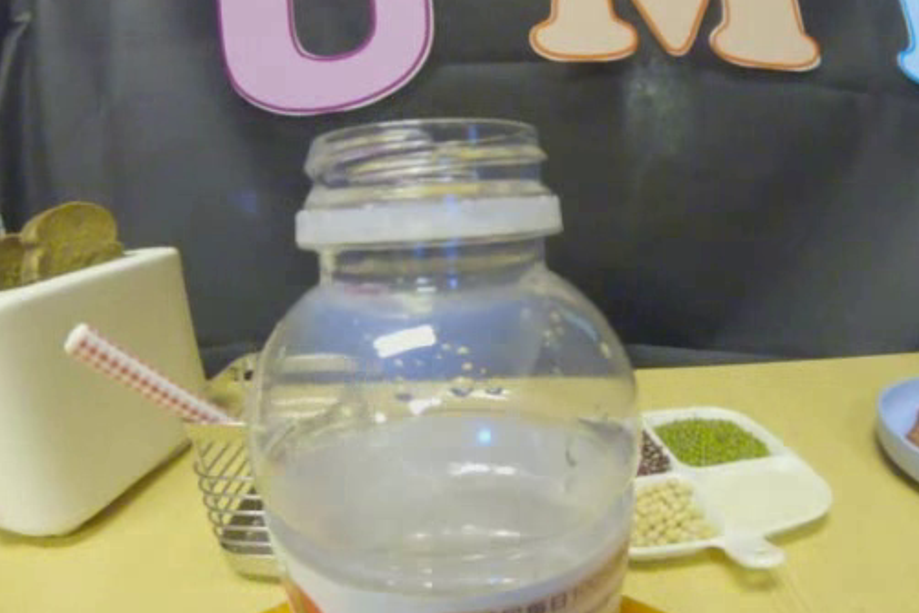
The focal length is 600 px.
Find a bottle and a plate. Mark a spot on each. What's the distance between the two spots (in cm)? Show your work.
Bottle: pixel (440, 405), depth ≈ 8.3 cm
Plate: pixel (758, 496), depth ≈ 29.7 cm
Gap across the image ≈ 17.6 cm
Depth gap = 29.7 − 8.3 = 21.4 cm
Total distance = √(gap across the image² + depth gap²) = √(17.6² + 21.4²) = 27.7 cm
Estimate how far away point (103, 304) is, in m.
0.315
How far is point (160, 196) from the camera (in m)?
0.640
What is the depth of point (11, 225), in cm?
64.1
